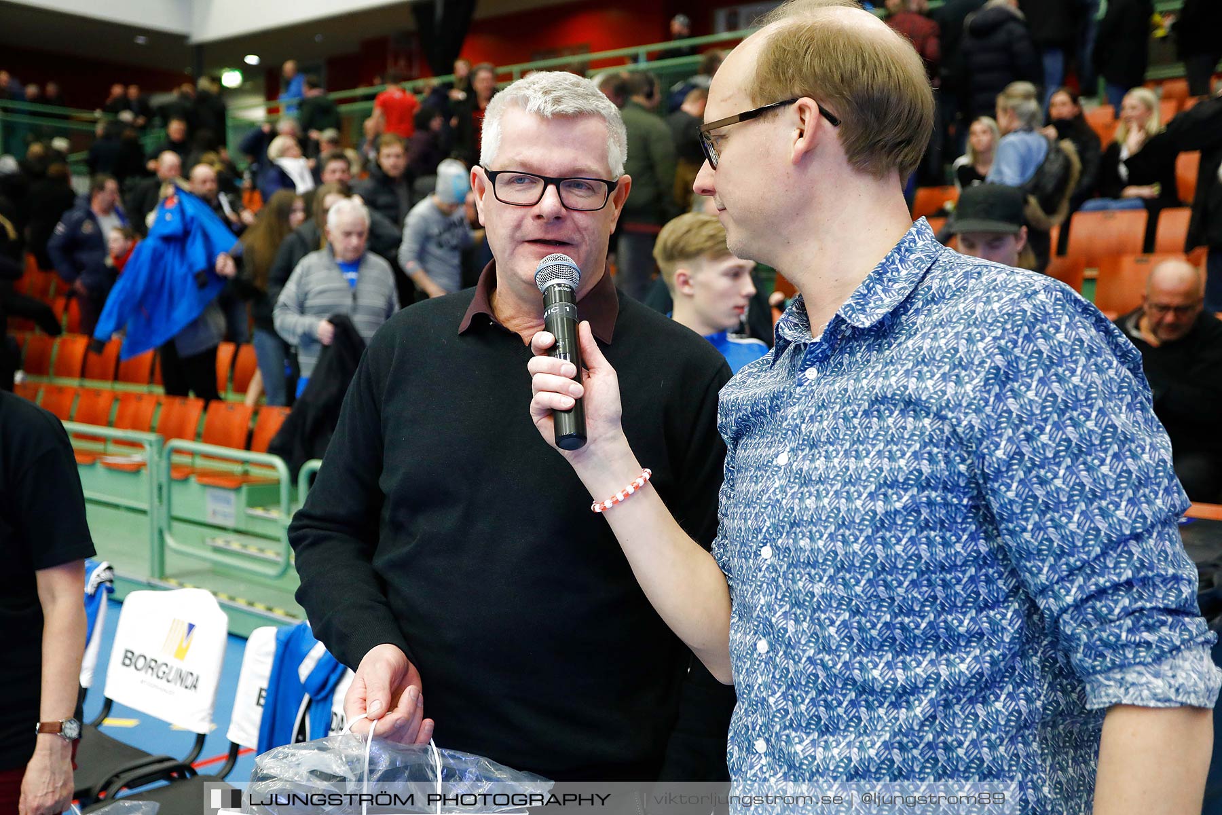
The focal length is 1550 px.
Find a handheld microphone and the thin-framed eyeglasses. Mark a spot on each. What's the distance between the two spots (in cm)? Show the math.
Handheld microphone: at (565, 333), depth ≈ 151.5 cm
Thin-framed eyeglasses: at (539, 185), depth ≈ 174.0 cm
Gap in the image plane ≈ 18.1 cm
Depth gap = 174.0 − 151.5 = 22.5 cm
Straight-line distance = √(gap in the image plane² + depth gap²) = √(18.1² + 22.5²) = 28.9 cm
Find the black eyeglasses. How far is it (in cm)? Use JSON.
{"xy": [745, 117], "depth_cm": 143.4}
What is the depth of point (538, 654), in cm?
171.0
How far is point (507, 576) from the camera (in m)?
1.71
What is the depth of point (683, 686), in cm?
177.3
